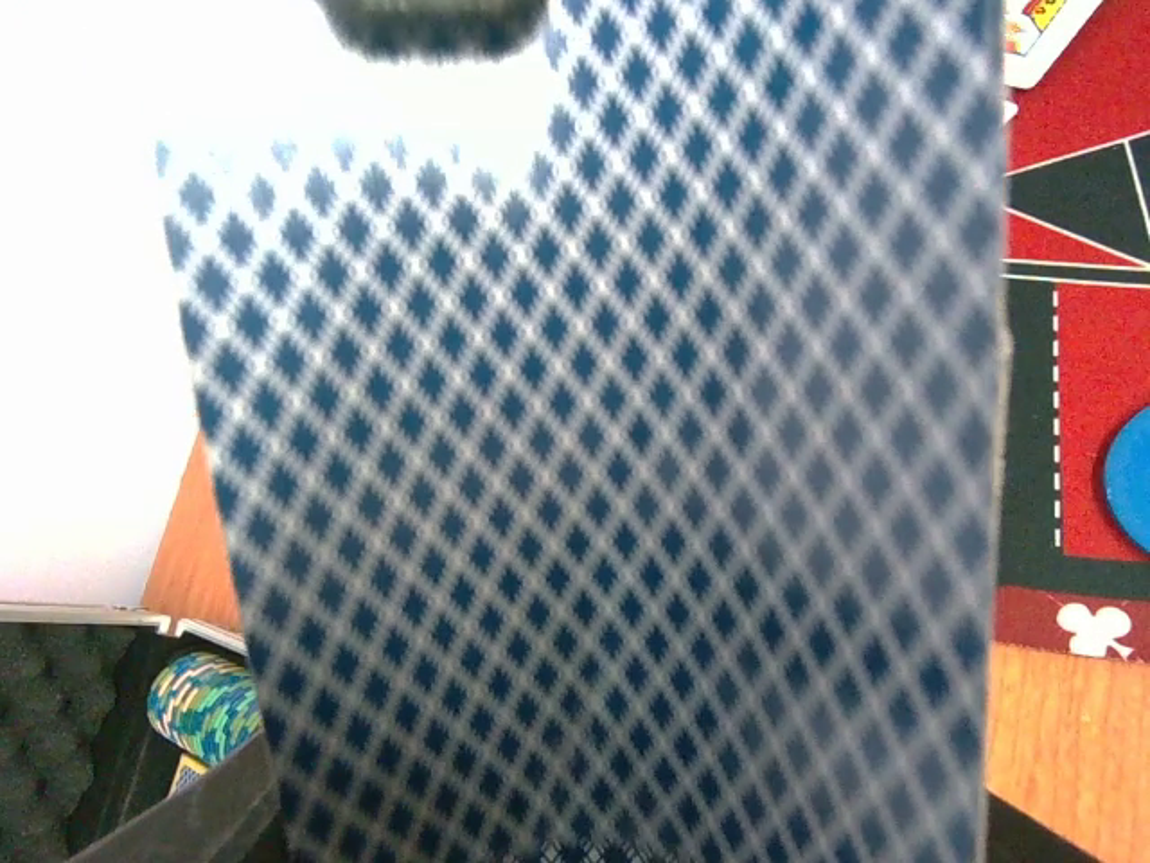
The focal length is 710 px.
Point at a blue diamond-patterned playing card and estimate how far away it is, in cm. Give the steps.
Location: (593, 337)
Edge pixels: (205, 431), (990, 431)
Span in pixels = 990 - 205 = 785 px
Real span ~ 5.2 cm
Depth = focal length * real span / span in pixels = 710 * 5.2 / 785 = 4.7 cm
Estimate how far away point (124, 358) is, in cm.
41.3
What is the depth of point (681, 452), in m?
0.047
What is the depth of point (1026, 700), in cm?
18.0
